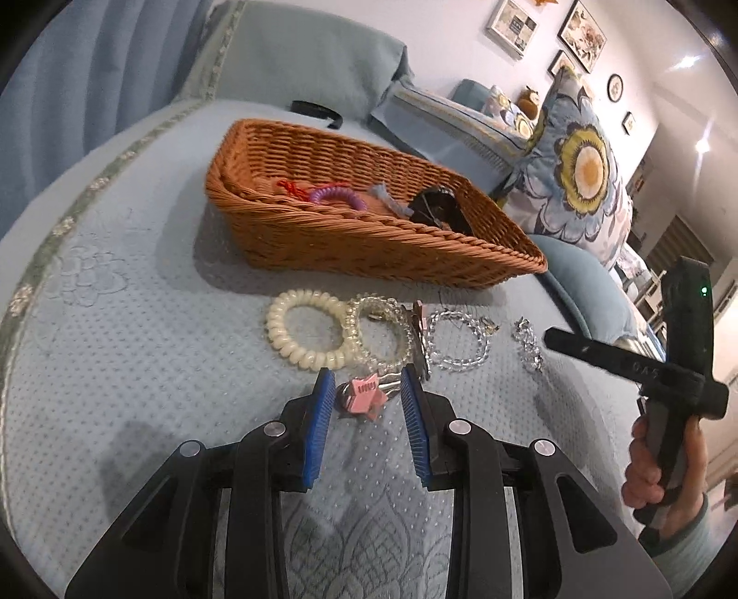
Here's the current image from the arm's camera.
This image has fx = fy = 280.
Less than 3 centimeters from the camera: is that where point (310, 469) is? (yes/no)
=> no
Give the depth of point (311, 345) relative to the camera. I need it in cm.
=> 15.3 centimeters
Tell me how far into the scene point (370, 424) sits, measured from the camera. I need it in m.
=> 0.132 meters
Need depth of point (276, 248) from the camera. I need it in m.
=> 0.155 meters
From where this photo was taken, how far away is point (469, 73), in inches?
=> 41.0 inches
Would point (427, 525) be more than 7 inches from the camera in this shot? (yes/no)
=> no
